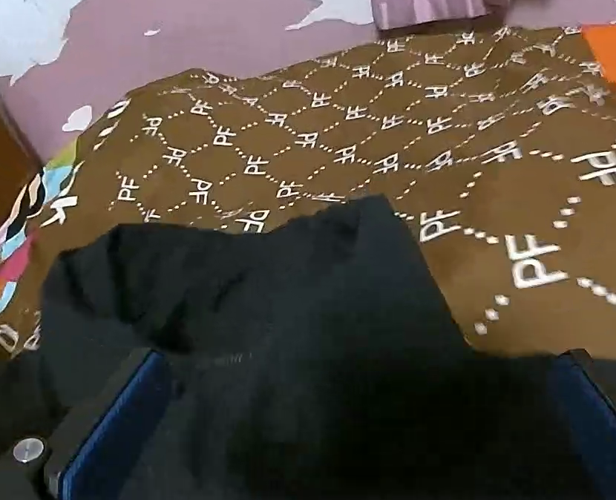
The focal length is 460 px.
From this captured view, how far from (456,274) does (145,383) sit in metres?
0.18

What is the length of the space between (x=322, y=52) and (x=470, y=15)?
29.2cm

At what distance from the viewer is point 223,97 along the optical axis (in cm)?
62.0

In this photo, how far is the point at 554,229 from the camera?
0.22 meters

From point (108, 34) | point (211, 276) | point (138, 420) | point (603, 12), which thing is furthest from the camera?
point (108, 34)

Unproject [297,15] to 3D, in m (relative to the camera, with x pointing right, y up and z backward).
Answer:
(-0.028, 0.423, -0.754)

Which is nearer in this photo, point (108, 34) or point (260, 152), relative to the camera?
point (260, 152)

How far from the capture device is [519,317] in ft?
0.67

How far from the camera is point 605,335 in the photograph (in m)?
0.17

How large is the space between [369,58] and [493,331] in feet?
1.73

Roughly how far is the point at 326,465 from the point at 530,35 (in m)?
0.58

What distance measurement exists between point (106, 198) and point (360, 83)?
0.37 m

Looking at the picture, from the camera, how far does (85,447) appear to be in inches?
2.99

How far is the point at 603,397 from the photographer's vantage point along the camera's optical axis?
0.258ft

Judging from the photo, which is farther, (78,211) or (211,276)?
(78,211)

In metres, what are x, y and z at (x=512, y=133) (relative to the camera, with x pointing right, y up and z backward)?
(0.148, 0.085, -0.302)

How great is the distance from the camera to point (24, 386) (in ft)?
0.75

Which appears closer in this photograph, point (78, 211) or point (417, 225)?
point (417, 225)

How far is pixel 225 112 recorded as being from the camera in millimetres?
593

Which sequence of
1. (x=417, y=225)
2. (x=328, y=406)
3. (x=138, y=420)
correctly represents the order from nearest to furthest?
(x=138, y=420) → (x=328, y=406) → (x=417, y=225)

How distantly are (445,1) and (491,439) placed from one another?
2.206 ft

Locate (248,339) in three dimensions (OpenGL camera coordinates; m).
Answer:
(-0.029, -0.044, -0.222)

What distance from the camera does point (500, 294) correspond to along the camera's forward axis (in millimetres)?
215
